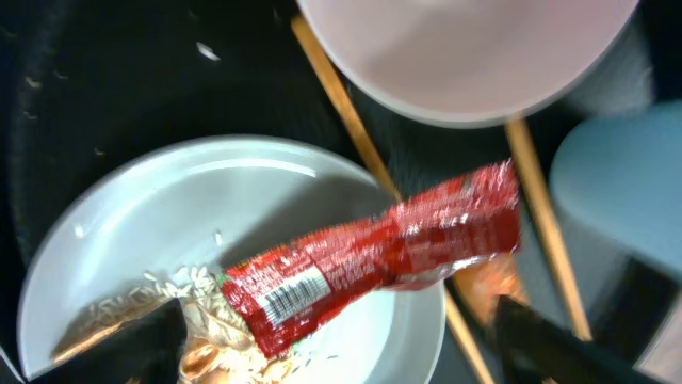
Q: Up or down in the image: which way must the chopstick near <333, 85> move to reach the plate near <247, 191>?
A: down
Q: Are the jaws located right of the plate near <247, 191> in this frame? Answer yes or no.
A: Yes.
